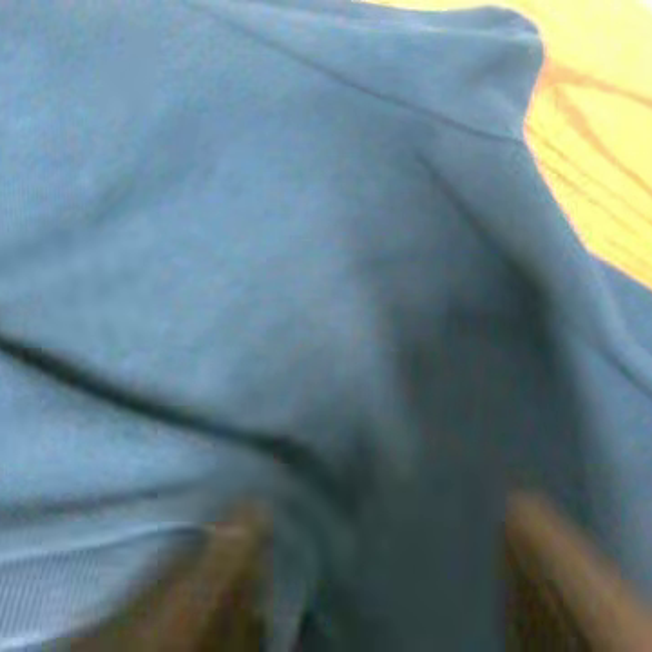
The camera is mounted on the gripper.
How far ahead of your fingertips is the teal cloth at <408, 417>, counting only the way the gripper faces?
Still 91mm.
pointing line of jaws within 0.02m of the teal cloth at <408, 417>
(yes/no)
no
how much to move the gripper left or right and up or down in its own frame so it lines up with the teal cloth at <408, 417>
The gripper should go 7mm right and 37mm down.
